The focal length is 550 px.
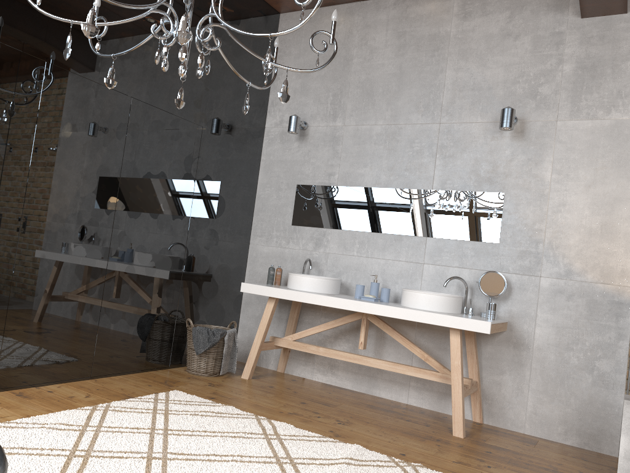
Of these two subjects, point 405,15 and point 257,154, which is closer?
point 405,15

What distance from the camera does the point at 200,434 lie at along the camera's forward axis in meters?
2.91

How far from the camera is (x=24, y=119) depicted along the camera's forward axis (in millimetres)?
3235

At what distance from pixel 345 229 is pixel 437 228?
0.81 meters

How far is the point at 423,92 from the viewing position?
447 centimetres

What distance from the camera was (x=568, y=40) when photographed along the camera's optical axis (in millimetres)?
3950

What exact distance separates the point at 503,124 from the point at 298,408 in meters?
2.46

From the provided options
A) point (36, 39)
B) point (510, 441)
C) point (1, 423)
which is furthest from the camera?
point (510, 441)

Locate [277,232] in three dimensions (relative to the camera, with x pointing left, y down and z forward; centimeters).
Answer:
(34, -4, 505)

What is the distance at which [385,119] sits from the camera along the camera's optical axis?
15.2ft

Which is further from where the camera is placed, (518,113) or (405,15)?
(405,15)

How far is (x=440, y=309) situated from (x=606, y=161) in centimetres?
152

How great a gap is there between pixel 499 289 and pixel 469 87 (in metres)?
1.60

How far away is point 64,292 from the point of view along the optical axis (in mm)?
3555

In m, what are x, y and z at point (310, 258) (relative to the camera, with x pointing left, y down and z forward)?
(0.04, 0.19, 4.84)

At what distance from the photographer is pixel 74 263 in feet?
11.8

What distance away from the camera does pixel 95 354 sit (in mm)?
3799

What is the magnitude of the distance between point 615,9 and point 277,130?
2.87 metres

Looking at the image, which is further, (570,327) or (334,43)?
(570,327)

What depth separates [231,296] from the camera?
16.5ft

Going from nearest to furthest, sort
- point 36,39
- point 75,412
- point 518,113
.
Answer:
point 75,412 < point 36,39 < point 518,113

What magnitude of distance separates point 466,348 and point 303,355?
146 centimetres

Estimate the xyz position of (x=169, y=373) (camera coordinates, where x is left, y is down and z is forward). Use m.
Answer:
(1.14, 1.07, 4.26)
